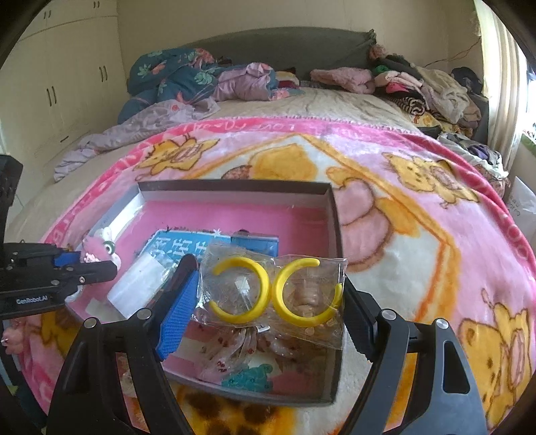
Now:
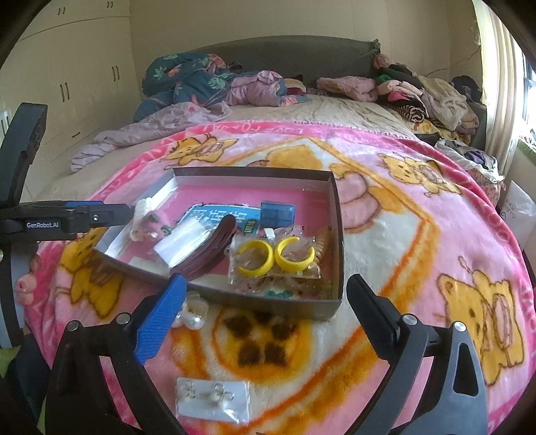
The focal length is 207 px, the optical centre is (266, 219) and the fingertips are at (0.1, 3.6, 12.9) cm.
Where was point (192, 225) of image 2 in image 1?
[148, 263]
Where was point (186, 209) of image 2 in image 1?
[149, 236]
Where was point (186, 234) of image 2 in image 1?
[142, 276]
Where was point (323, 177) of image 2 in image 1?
[318, 190]
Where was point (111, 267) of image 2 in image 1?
[70, 312]
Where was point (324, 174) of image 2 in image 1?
[320, 186]
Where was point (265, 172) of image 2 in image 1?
[245, 185]
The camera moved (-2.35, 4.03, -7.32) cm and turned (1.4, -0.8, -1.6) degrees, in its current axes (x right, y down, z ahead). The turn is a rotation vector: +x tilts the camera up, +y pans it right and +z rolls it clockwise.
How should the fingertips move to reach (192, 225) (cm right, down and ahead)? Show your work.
Match in image 1: (148, 263)
Lens distortion: too large to triangulate
Estimated depth ~ 25.6 cm
Right of the camera ~ -9.5 cm
Down from the camera ~ 0.7 cm
Offset = (right, down, depth) - fingertips = (-9.5, 0.7, 25.6) - (0.1, 3.6, 12.9) = (-9.6, -2.9, 12.7) cm
Would closing now pinch that exact spot? no
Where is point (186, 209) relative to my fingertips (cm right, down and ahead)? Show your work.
Match in image 1: (149, 236)
Lens distortion: too large to triangulate
Estimated depth ~ 31.6 cm
Right of the camera ~ -12.9 cm
Down from the camera ~ -1.7 cm
Offset = (right, down, depth) - fingertips = (-12.9, -1.7, 31.6) - (0.1, 3.6, 12.9) = (-13.0, -5.3, 18.7) cm
Would closing now pinch that exact spot? no
